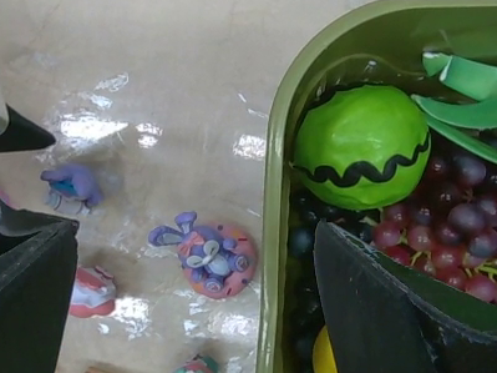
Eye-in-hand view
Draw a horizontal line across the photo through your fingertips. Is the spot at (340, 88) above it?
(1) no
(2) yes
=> 2
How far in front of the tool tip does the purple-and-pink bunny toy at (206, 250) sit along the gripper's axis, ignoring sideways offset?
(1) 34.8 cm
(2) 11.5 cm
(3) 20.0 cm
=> 2
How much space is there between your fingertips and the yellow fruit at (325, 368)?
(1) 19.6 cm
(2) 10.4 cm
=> 1
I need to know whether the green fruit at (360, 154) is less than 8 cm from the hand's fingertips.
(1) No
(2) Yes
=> 1
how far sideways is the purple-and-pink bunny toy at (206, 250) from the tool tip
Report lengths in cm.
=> right: 0.7 cm
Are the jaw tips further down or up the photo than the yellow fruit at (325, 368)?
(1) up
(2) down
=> 1
